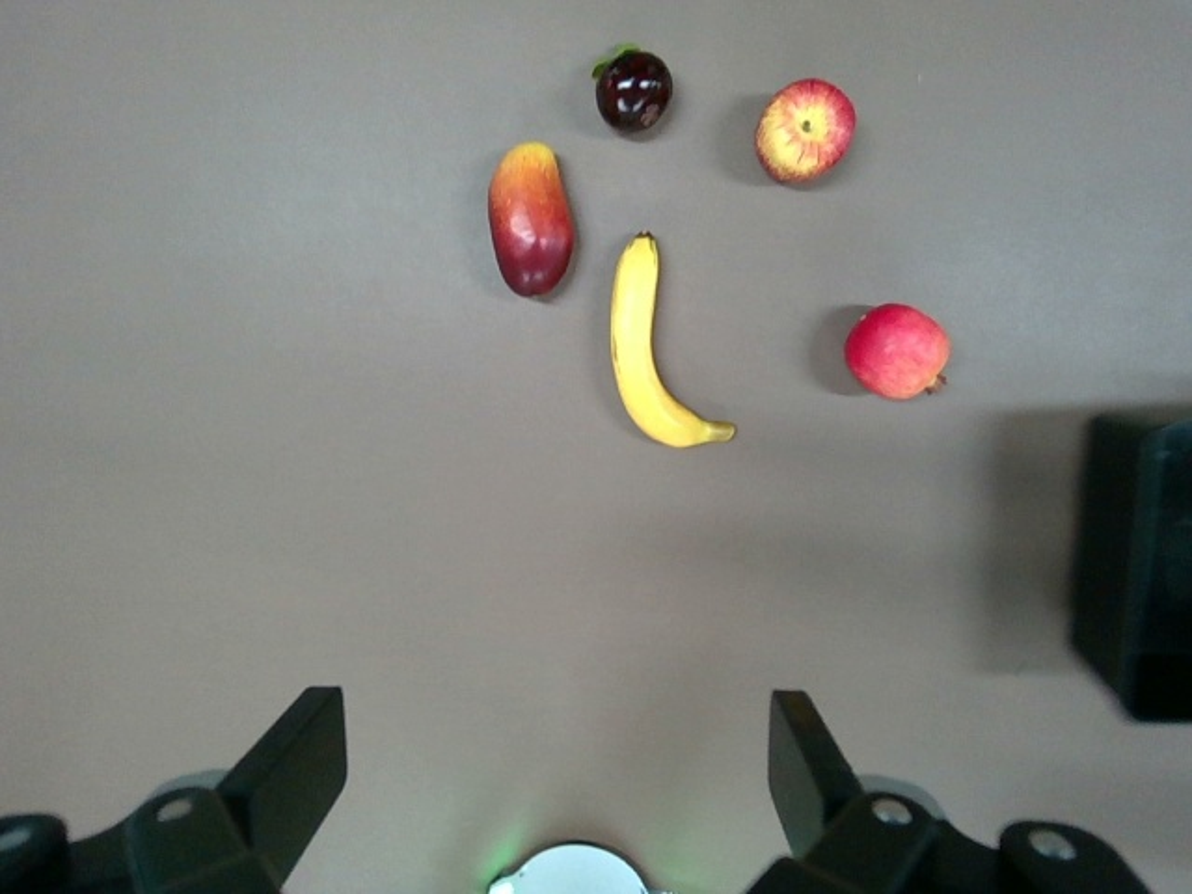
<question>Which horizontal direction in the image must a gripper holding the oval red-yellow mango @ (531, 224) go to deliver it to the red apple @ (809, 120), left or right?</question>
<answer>right</answer>
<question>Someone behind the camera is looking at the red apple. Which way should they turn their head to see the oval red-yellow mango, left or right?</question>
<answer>left</answer>
